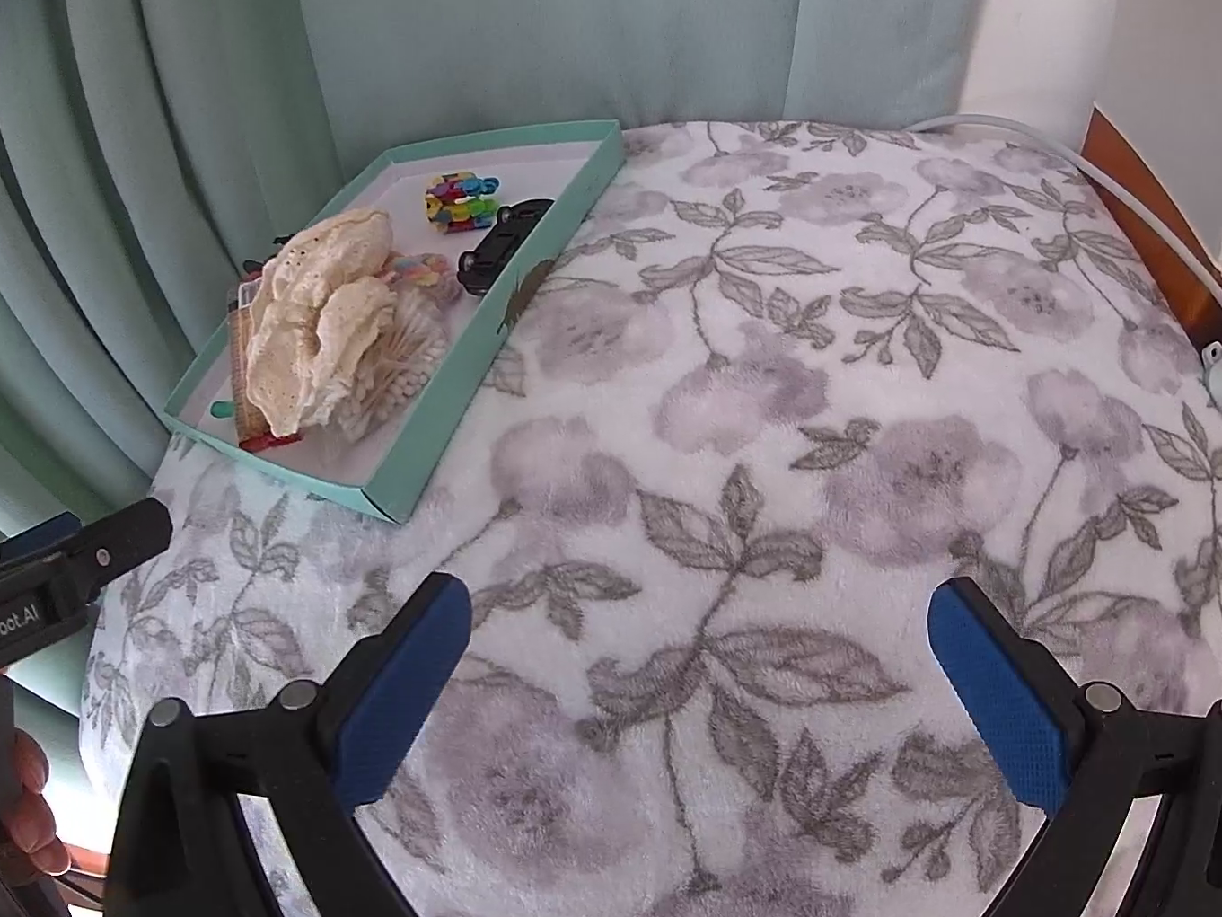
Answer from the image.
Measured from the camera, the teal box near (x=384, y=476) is 7.3 inches away.
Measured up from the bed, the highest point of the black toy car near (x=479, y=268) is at 1.1 inches.
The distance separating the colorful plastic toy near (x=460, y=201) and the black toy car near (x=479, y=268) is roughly 3.7 inches.
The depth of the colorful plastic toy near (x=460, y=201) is 12.1 inches.
